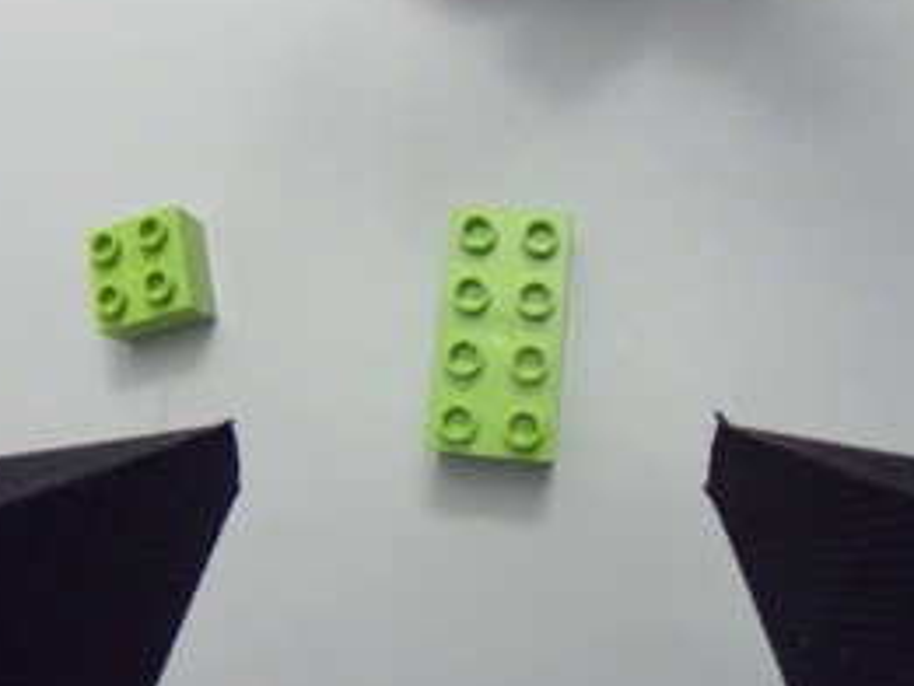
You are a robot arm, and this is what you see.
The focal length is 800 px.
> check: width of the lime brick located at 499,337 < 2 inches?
Yep
